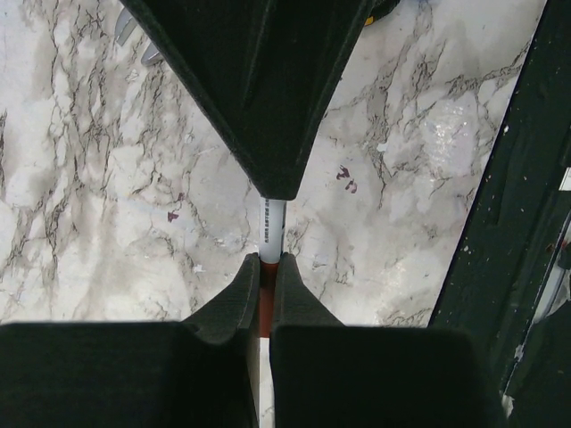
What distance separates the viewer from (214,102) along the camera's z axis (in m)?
0.094

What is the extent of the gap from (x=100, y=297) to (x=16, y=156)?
0.453ft

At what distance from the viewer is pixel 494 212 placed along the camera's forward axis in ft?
0.802

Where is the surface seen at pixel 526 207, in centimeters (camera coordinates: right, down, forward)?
(16.6, -0.8, 24.1)

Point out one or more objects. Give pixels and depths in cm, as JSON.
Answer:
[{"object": "white barrel", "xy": [272, 225], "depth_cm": 13.3}]

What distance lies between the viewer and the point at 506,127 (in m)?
0.242

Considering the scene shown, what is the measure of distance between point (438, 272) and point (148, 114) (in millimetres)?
250

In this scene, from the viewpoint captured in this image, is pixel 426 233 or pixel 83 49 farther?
pixel 83 49

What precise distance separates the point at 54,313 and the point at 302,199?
228mm

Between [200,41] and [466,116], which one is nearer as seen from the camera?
[200,41]

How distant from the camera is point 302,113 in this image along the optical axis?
0.346 ft

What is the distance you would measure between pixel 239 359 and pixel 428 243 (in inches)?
8.48

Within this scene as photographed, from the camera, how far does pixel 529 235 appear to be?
0.242 m

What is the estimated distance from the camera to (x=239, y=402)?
67 mm

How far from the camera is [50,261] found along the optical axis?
0.288 metres

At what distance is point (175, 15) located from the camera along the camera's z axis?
0.263ft

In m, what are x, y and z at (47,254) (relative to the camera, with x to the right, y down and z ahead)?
(-0.201, 0.030, 0.288)
